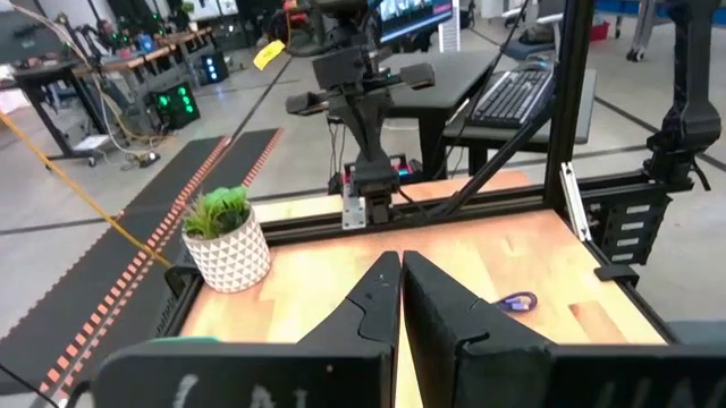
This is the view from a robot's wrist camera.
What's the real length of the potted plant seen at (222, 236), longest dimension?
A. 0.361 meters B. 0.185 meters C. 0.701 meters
B
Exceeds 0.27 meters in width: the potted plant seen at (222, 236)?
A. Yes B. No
B
